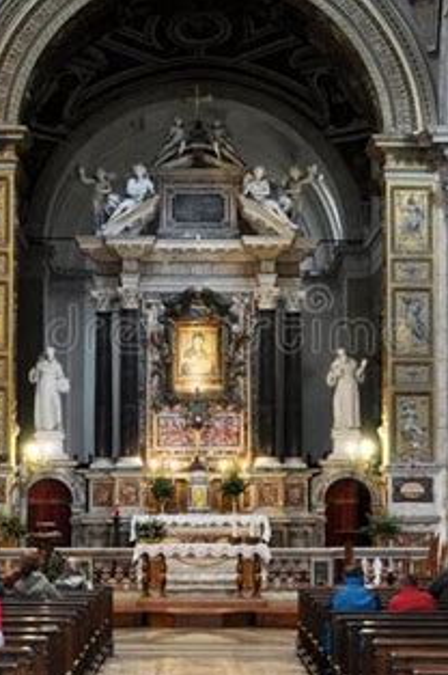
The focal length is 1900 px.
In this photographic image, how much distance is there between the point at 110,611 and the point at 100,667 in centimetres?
288

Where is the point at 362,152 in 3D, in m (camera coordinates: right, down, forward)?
(2.63, -3.51, 35.89)

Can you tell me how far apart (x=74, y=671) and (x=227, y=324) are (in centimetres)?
2001

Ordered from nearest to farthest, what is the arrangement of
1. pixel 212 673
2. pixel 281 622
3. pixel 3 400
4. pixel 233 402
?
1. pixel 212 673
2. pixel 281 622
3. pixel 3 400
4. pixel 233 402

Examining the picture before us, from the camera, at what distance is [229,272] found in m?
35.0

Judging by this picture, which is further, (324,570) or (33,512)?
(33,512)

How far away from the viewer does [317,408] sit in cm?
3682

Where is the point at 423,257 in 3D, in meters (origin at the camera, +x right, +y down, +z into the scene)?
(3.14, -1.26, 29.84)

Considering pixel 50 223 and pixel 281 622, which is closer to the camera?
pixel 281 622

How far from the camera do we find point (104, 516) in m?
32.9

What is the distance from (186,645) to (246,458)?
12.8 meters

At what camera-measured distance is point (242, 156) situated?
37.6 m

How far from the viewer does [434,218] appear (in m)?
29.9

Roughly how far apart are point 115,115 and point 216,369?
5.94 meters

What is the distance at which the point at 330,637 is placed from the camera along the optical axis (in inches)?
615

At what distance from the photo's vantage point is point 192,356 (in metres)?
34.7

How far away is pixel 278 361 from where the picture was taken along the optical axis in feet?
113

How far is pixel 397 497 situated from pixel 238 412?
5.51 m

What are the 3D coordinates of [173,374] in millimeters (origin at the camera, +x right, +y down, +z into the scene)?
(-924, 668, 34672)

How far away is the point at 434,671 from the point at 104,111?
28.8 meters

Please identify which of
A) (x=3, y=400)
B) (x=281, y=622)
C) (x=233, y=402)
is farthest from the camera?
(x=233, y=402)

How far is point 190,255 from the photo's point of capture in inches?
1370
